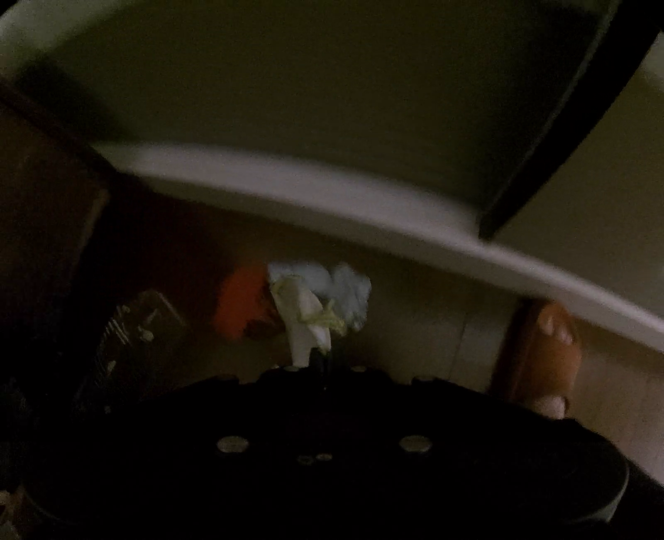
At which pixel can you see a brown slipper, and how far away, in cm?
(540, 345), 31.3 cm

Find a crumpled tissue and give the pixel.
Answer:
[345, 291]

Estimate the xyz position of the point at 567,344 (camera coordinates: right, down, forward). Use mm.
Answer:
(340, 83, 301)

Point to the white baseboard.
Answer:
[332,195]

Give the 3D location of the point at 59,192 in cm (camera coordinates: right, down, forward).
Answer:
(-38.6, -13.6, 33.2)

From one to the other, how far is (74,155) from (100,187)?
3.32 inches

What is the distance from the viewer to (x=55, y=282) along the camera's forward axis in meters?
0.380

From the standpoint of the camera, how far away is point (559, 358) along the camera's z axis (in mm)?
300

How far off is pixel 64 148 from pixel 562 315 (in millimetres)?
746

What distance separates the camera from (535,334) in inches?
12.58

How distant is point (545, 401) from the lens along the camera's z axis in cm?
28.9

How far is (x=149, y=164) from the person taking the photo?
0.421 metres

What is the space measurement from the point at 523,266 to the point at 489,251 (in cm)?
4.9

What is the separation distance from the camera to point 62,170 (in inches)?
12.69

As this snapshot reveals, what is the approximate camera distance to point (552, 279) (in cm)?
28.6

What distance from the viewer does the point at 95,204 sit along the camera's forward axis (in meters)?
0.417
